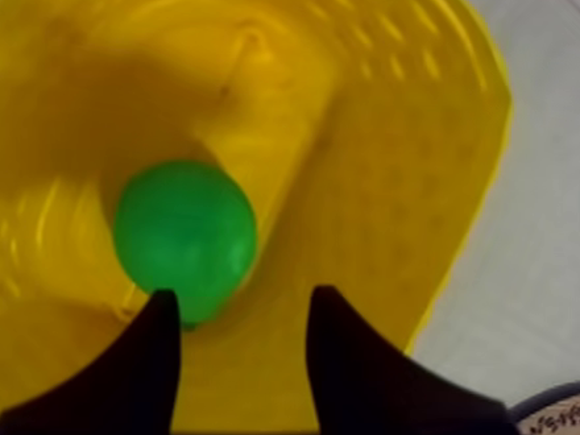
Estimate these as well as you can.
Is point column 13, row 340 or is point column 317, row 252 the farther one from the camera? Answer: point column 317, row 252
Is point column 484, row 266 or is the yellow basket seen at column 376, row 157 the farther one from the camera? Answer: point column 484, row 266
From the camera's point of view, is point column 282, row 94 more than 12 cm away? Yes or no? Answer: yes
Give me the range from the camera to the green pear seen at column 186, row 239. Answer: 22.9 cm
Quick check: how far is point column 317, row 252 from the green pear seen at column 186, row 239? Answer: 6.3 cm
